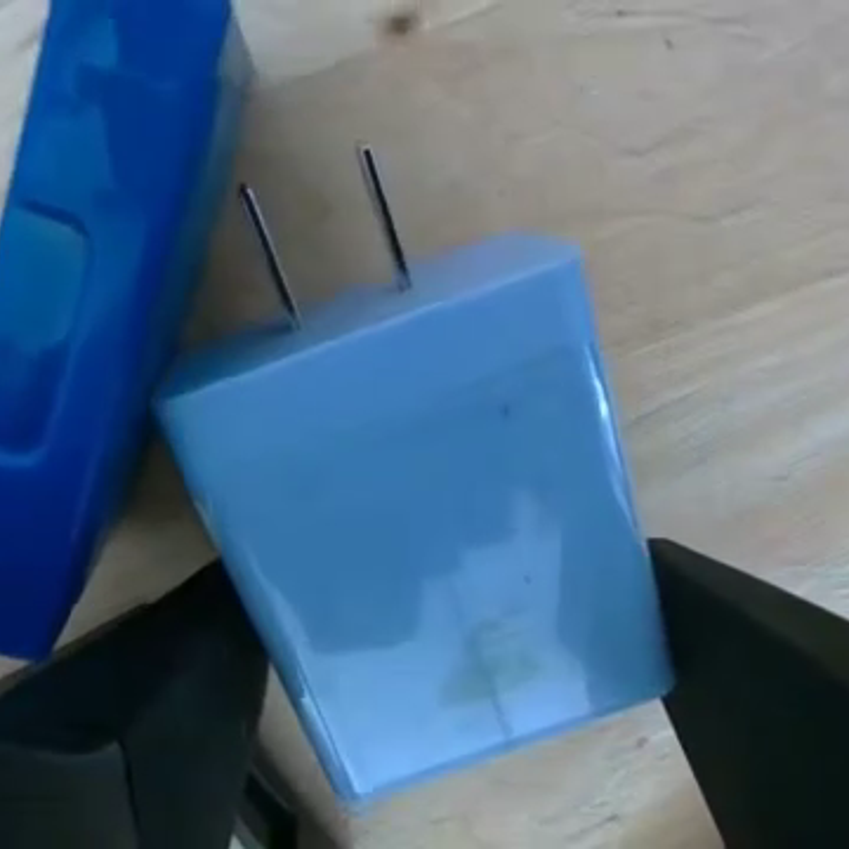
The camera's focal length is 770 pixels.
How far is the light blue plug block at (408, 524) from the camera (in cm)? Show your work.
Real span ~ 4.2 cm
Edge pixels: (237, 586), (621, 449)
Apparent span = sqrt((621 - 237)**2 + (586 - 449)**2) = 408 px
Distance from the camera = focal length * real span / apparent span = 770 * 4.2 / 408 = 7.9 cm
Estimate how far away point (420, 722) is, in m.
0.085
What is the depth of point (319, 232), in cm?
8.2
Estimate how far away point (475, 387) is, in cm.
7.5
